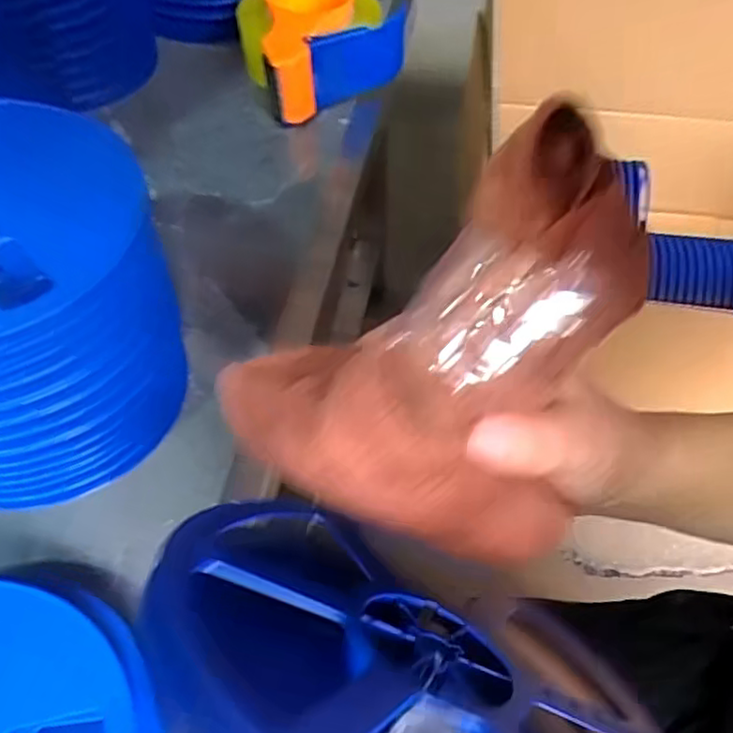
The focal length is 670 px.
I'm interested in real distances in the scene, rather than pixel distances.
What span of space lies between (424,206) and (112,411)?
3.083 feet

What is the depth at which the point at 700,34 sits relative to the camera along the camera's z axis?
0.90 meters

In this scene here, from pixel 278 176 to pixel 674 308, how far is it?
0.35 metres

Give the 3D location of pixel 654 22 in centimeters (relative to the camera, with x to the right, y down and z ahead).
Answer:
(38.2, -45.0, 90.9)

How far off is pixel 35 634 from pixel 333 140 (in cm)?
48.7

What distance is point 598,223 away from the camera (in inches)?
7.60

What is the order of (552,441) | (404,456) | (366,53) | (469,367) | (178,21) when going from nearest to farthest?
(404,456) → (469,367) → (552,441) → (366,53) → (178,21)

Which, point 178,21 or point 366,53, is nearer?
point 366,53

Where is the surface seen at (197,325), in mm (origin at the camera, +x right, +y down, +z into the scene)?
(-120, -27, 489)

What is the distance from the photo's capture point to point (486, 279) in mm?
206

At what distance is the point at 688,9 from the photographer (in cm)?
87.8

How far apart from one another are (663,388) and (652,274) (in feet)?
1.07

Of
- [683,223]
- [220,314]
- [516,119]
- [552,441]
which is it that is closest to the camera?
[552,441]

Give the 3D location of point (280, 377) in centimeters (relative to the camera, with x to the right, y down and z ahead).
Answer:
(-2.7, 0.4, 21.2)

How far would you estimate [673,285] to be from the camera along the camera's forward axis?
35.11 inches

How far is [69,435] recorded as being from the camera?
40.6 cm

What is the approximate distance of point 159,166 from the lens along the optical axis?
600 millimetres

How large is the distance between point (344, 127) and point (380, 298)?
50.1 cm

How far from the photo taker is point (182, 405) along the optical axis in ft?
1.44

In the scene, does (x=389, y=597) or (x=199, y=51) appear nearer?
(x=389, y=597)

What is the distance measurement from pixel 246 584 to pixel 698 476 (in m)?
0.21

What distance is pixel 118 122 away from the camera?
0.65 meters

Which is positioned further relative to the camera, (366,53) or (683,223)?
(683,223)
